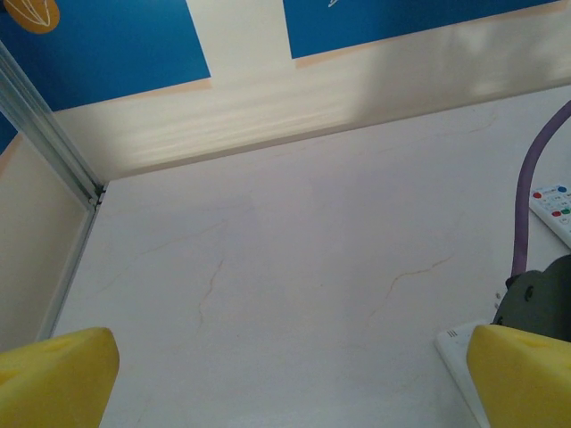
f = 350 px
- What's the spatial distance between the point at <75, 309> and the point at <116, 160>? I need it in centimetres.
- I get 27.5cm.
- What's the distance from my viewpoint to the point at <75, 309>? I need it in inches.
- 17.0in or so.
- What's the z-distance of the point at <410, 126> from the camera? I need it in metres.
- 0.567m or so.
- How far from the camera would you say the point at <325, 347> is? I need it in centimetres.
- Maybe 34.6cm.
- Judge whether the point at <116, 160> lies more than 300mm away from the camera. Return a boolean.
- True
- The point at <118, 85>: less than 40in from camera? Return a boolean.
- True
